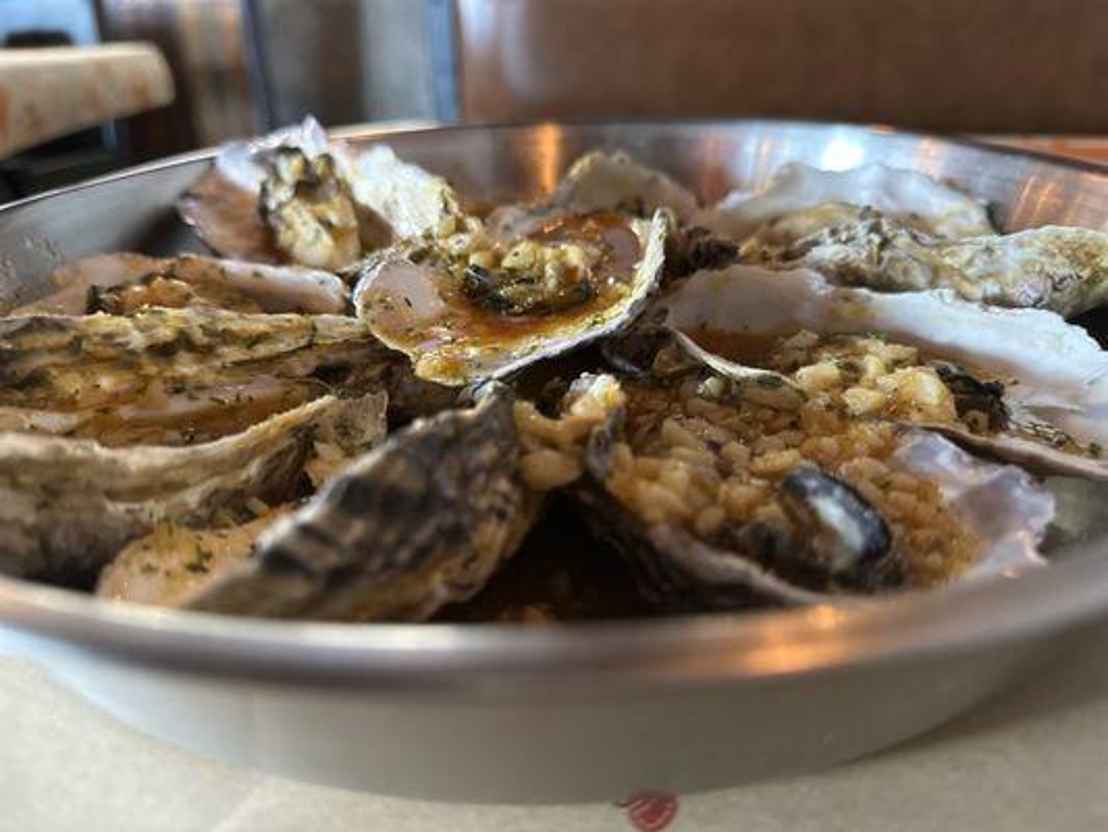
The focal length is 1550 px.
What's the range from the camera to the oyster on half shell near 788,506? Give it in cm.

27.4 centimeters

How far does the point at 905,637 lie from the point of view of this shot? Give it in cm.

21.0 centimeters

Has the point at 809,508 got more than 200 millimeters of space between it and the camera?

yes

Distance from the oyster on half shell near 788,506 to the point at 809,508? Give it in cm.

0.5 centimeters

